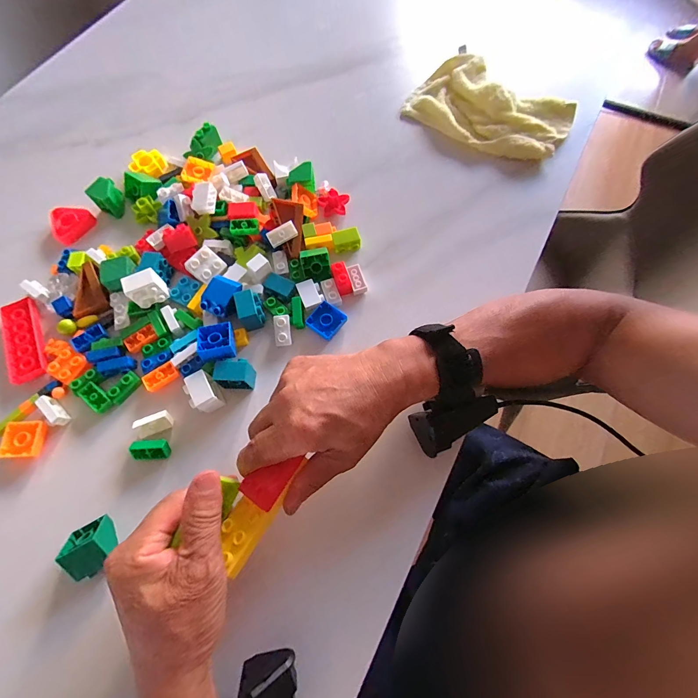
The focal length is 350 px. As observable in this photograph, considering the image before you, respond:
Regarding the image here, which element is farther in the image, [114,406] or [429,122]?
[429,122]

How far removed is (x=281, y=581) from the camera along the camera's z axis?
0.308 metres

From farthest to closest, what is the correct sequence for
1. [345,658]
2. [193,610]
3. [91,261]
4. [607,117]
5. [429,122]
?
[607,117]
[429,122]
[91,261]
[345,658]
[193,610]

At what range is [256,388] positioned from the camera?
0.353 m

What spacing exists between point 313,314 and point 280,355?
5.6cm

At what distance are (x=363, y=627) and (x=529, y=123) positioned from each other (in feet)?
2.000

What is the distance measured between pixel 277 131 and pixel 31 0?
727mm

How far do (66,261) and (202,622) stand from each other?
0.407 metres

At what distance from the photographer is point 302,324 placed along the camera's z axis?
371 millimetres

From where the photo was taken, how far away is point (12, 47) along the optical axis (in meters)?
0.730

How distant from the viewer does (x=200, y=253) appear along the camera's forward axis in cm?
37.9

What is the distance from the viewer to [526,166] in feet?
1.489

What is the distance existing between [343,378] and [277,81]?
54.7 cm

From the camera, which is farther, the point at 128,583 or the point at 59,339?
the point at 59,339

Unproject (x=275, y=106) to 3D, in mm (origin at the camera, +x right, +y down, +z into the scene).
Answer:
(-112, -365, 522)

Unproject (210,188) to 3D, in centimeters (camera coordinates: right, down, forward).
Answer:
(-16.3, -18.9, 40.7)

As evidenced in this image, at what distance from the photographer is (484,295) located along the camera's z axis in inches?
16.34

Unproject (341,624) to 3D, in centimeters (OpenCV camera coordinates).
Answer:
(-0.6, 24.0, 30.1)

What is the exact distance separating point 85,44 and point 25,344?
574 mm

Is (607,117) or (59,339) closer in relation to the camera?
(59,339)

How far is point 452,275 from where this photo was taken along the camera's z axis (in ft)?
1.411

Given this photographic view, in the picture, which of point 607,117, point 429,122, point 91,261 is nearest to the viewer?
point 91,261

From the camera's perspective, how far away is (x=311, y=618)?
299 mm
